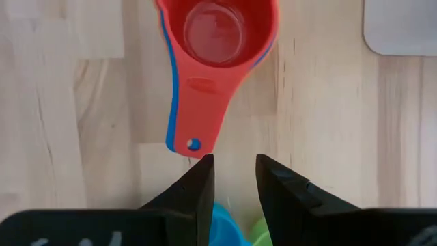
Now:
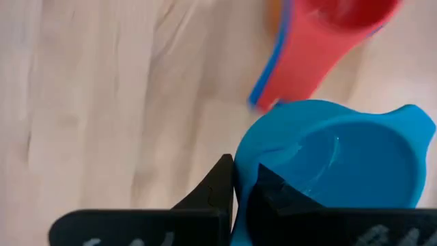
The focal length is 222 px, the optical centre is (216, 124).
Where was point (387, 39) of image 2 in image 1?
[297, 47]
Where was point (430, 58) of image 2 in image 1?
[340, 54]
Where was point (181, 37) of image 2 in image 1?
[102, 93]
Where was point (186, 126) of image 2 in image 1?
[127, 173]
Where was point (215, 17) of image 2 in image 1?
[129, 66]
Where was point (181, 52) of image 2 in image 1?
[105, 106]
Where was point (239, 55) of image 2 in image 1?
[161, 95]
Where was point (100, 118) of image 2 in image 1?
[41, 187]
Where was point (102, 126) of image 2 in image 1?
[46, 193]
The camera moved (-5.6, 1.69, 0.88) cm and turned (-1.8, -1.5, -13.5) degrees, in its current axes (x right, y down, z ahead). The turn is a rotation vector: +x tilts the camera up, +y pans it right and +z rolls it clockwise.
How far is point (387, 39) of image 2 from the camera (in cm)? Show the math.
Match in image 1: (297, 47)
Lens distortion: small
Without the rotation = (297, 47) rotated by (1.8, 1.5, 13.5) degrees = (321, 61)
Shift in x = 321 - 387 = -66 px
Pixels from centre = 321 - 216 = 105 px
Depth = (focal length · move right - pixels from centre · move ahead) / shift = (222 · (-5.6) - 105 · 0.88) / (-66) = (-1243.2 - 92.4) / (-66) = -1335.6 / (-66) = 20.2 cm
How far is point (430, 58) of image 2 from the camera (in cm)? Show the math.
Match in image 1: (340, 54)
Lens distortion: small
Without the rotation = (340, 54) rotated by (1.8, 1.5, 13.5) degrees = (363, 78)
Shift in x = 363 - 430 = -67 px
Pixels from centre = 363 - 216 = 147 px
Depth = (focal length · move right - pixels from centre · move ahead) / shift = (222 · (-5.6) - 147 · 0.88) / (-67) = (-1243.2 - 129.36) / (-67) = -1372.56 / (-67) = 20.5 cm
